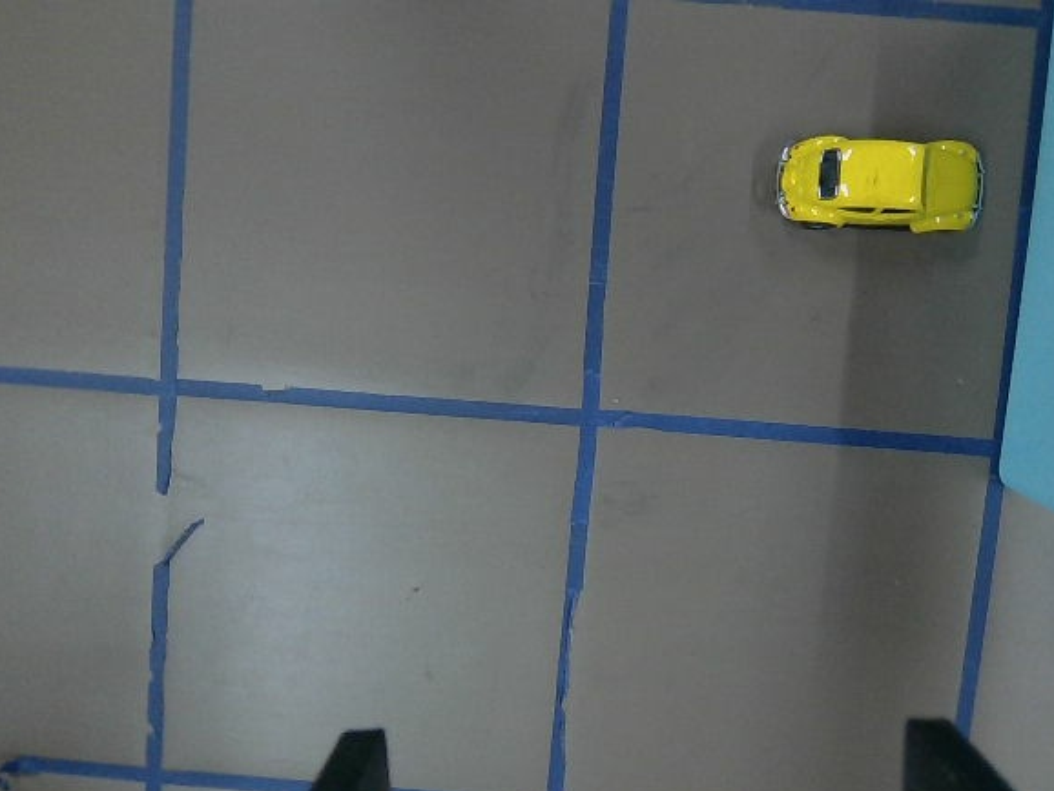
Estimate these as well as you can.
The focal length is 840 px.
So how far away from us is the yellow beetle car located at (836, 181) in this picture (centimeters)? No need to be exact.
About 45 cm.
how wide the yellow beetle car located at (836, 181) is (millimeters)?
About 45 mm.
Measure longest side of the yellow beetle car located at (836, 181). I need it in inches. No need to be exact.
About 4 in.
